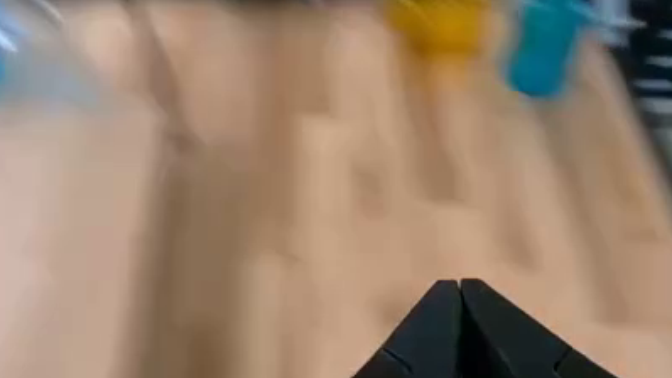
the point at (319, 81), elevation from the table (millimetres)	0
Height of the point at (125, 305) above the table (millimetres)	45
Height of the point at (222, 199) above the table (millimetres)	0
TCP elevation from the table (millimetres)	274
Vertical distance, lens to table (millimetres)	374
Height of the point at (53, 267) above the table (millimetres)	45
